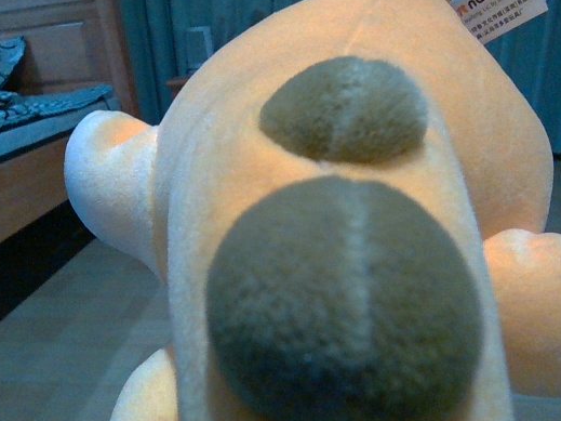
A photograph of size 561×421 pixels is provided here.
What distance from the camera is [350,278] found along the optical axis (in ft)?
0.27

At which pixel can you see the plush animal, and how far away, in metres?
[347, 287], 0.082 metres

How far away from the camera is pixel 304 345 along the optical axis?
7.9cm

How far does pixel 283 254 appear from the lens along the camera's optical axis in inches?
3.46

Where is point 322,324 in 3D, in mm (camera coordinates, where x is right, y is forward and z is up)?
(8, 80, -21)

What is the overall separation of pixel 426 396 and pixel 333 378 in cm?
1.8

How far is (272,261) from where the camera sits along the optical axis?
8.8cm

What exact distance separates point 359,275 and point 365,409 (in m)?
0.02

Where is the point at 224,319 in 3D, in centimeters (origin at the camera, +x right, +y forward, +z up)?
(-1.2, 8.9, -2.3)

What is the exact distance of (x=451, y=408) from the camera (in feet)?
0.28

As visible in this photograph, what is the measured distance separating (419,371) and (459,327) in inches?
0.58

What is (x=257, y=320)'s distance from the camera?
0.08m

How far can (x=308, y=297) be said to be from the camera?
0.08m

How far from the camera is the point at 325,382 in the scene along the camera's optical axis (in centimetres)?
7.8

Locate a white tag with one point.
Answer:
(502, 0)
